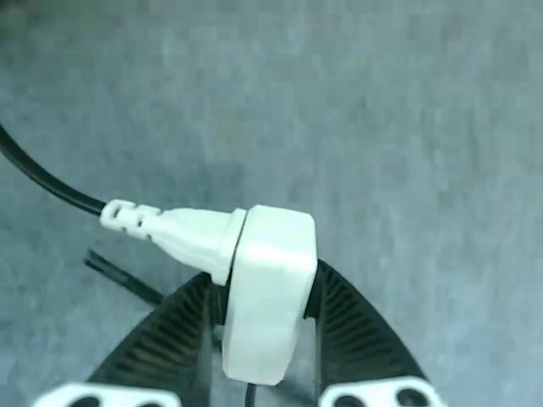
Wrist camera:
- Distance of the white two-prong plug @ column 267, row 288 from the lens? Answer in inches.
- 4.3 in
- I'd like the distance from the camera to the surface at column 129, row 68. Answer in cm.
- 17.4 cm
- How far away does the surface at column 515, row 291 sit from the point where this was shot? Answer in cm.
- 16.2 cm
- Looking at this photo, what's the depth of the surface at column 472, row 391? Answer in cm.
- 16.3 cm
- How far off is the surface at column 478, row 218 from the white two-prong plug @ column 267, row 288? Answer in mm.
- 104 mm
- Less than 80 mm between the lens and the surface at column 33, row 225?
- no
